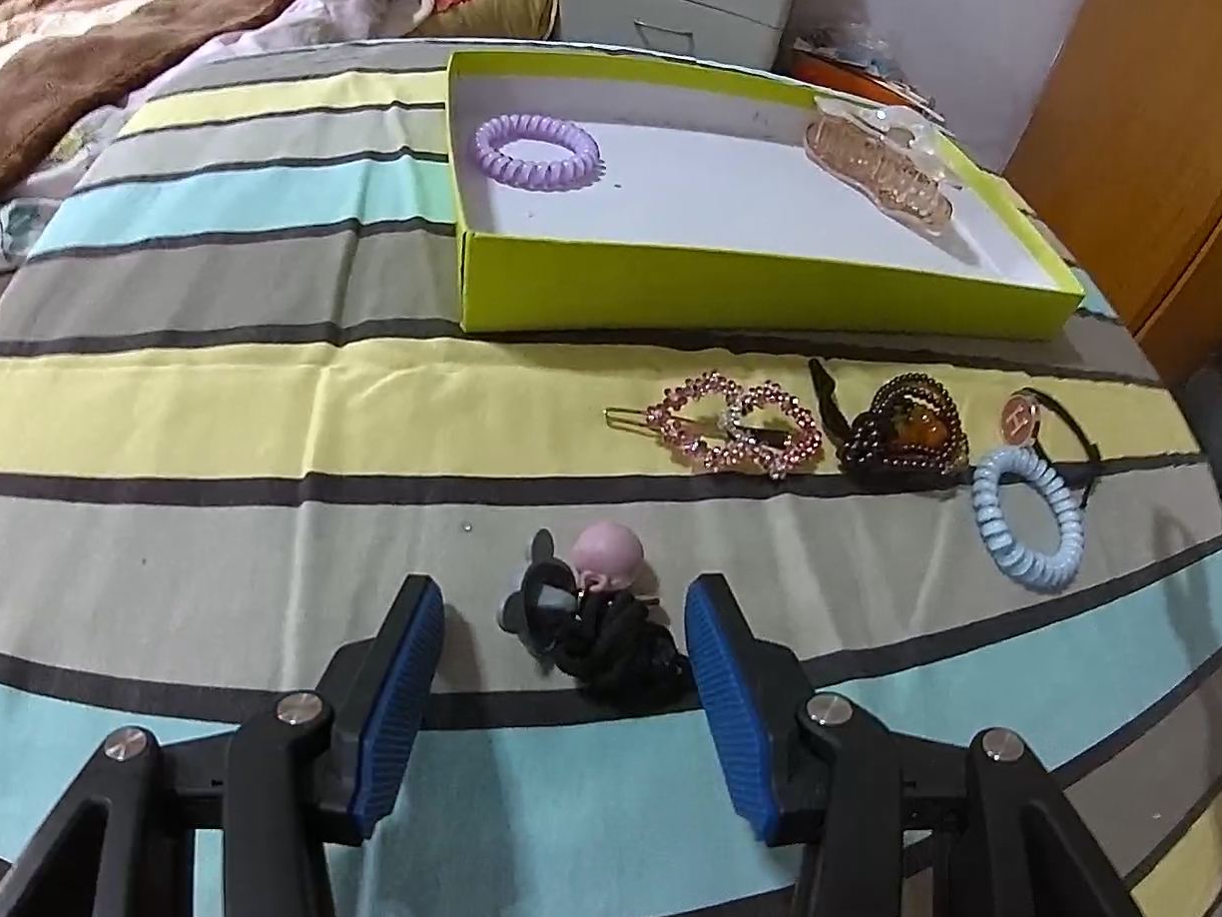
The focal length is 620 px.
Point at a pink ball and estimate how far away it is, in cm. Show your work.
Pixel: (606, 553)
Edges: (569, 556), (643, 556)
Apparent span = 643 − 569 = 74 px
Physical span ≈ 1.6 cm
Depth = focal length × physical span / apparent span = 620 × 1.6 / 74 = 13.4 cm
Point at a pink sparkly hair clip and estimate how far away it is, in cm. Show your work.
Pixel: (745, 445)
Edges: (705, 470), (724, 374)
Apparent span = √((724 − 705)² + (470 − 374)²) = 98 px
Physical span ≈ 2.6 cm
Depth = focal length × physical span / apparent span = 620 × 2.6 / 98 = 16.4 cm
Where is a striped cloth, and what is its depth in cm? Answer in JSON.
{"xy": [223, 414], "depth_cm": 14.5}
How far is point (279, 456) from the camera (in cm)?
14.0
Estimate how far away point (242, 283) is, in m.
0.174
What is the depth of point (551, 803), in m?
0.104
